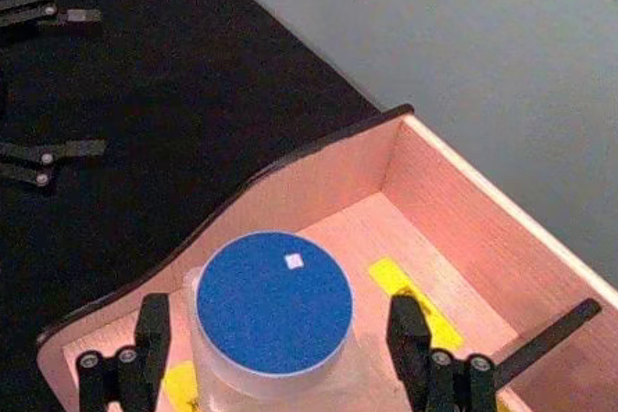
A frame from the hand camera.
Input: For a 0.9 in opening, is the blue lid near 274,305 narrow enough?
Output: No.
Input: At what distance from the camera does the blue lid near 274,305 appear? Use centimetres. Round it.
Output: 17 cm.
